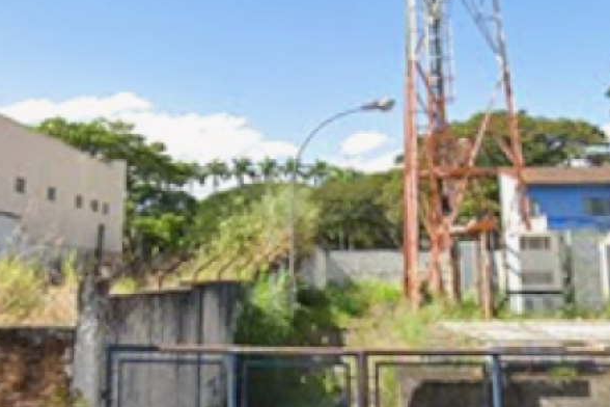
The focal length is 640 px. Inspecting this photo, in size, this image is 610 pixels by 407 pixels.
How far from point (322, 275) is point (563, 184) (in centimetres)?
1161

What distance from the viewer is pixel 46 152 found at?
2836 centimetres

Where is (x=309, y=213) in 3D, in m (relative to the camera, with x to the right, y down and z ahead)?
(0.26, 0.36, 22.43)

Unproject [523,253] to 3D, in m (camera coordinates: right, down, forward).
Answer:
(5.79, 1.34, 16.20)

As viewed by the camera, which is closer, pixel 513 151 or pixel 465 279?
pixel 513 151

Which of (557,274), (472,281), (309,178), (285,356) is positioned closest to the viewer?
(285,356)

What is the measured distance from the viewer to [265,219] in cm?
2080

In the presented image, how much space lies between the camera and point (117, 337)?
14.3 feet

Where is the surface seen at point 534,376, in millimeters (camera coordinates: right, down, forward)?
(2551, 1926, 6724)

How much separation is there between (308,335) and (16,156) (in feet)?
55.7

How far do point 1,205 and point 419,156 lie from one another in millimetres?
15563

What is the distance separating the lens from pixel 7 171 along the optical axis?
83.8 ft

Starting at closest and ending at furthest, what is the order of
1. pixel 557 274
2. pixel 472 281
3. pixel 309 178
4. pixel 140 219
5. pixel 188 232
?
1. pixel 557 274
2. pixel 472 281
3. pixel 188 232
4. pixel 140 219
5. pixel 309 178

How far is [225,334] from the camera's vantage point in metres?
9.72

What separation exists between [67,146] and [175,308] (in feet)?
84.2

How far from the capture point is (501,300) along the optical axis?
1617cm

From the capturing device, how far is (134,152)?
41103 millimetres

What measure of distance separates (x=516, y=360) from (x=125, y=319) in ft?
8.68

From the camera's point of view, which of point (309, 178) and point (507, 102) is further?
point (309, 178)

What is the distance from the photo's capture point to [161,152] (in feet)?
139

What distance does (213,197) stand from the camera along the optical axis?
42793 millimetres

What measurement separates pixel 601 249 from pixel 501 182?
12.0 m
